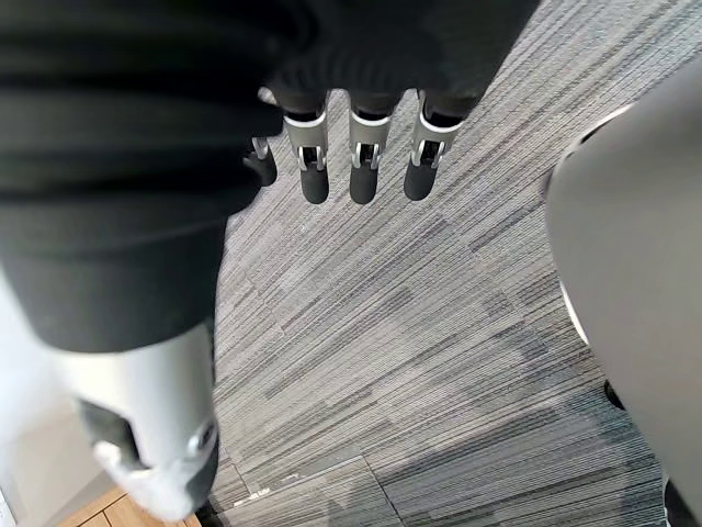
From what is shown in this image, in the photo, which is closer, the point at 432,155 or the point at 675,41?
the point at 432,155

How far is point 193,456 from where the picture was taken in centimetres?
7.2

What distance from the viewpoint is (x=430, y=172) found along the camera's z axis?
15.6 cm

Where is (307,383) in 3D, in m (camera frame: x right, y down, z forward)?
(-0.080, 0.248, 0.765)

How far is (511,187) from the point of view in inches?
19.77

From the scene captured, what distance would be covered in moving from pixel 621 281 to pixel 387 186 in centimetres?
48.9

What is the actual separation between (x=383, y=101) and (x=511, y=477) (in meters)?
0.686

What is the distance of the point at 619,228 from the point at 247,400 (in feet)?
2.928

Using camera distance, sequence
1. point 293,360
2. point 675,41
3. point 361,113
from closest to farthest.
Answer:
point 361,113
point 675,41
point 293,360

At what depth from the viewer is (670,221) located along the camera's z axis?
11.6 centimetres

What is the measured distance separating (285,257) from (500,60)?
665 mm

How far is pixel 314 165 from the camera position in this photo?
0.528 ft

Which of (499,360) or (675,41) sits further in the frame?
(499,360)

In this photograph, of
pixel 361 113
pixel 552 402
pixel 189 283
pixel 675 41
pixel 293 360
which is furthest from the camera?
pixel 293 360

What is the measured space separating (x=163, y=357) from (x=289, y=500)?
1006 millimetres

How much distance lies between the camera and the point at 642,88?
0.412m

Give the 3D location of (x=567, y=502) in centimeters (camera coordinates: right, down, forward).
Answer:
(37.2, 37.3, 54.0)

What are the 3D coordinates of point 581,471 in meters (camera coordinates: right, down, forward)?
(0.386, 0.314, 0.527)

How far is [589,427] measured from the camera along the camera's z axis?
1.700 ft

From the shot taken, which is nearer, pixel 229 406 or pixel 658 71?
pixel 658 71

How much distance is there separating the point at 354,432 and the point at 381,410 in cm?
9.5

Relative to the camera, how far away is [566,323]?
1.680ft

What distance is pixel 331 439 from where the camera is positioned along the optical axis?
2.511 ft
